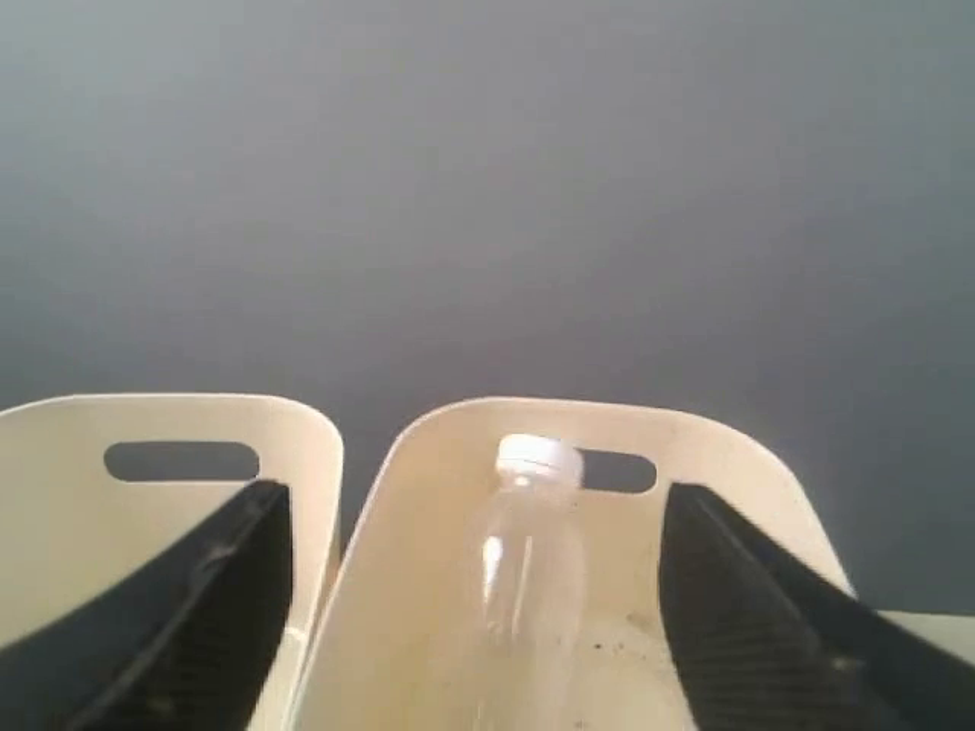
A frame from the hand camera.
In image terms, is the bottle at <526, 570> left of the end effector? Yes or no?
no

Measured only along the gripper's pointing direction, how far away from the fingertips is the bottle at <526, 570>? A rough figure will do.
24 centimetres

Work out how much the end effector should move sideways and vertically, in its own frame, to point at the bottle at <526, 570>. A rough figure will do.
3 centimetres to the right, then 19 centimetres down

